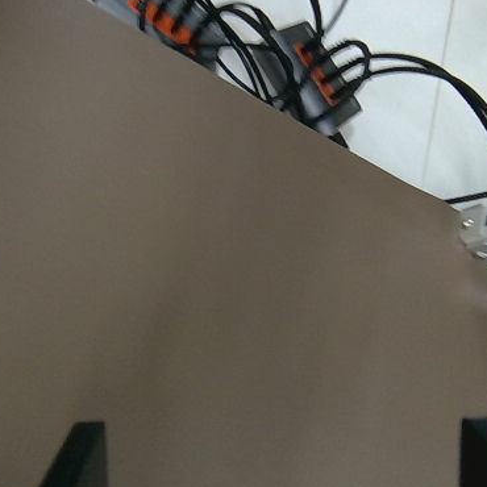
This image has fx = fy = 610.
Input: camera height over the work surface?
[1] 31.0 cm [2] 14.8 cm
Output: 1
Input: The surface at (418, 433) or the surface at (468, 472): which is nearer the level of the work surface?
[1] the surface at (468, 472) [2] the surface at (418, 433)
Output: 2
